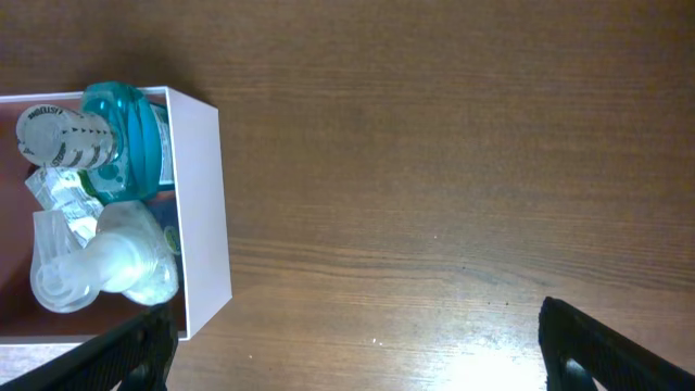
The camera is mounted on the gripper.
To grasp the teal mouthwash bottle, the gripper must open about 0.08 metres.
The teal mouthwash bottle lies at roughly 0.20 metres from the camera.
